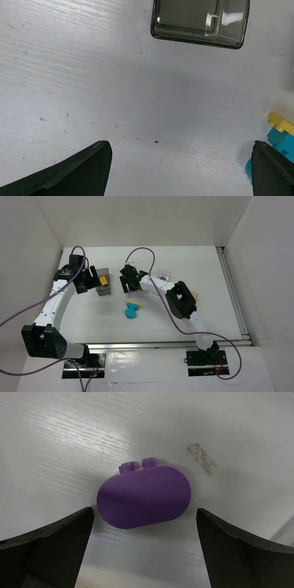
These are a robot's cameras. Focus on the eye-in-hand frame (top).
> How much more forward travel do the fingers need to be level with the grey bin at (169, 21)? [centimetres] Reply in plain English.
The approach depth from the fingertips to the grey bin at (169, 21) is about 17.6 centimetres.
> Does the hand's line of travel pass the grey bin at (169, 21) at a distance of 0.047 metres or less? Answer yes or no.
Yes
